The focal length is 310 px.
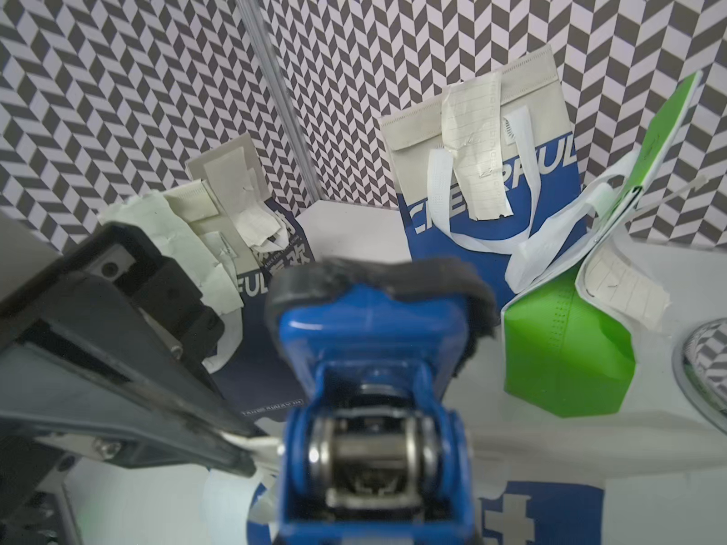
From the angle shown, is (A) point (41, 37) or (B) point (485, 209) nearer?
(B) point (485, 209)

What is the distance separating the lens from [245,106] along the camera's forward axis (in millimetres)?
690

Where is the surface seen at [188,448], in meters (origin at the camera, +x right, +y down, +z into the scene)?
(-0.052, 0.049, 0.087)

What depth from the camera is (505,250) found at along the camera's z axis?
356 mm

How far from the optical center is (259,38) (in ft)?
2.183

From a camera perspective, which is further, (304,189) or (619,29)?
(304,189)

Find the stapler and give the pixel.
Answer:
(372, 340)

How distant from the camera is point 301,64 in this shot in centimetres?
65.2

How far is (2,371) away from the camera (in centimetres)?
8.4

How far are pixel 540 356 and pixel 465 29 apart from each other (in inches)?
17.21

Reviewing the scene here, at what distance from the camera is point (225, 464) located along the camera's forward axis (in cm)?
8.9

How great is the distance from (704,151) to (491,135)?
281 mm

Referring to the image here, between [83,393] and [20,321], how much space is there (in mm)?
32

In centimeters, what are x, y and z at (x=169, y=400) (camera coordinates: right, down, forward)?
(-6.0, 3.7, 9.2)

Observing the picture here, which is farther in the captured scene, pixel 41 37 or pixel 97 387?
pixel 41 37

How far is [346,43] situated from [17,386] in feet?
2.124

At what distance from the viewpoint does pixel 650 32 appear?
0.358 meters

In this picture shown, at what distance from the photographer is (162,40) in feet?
1.802
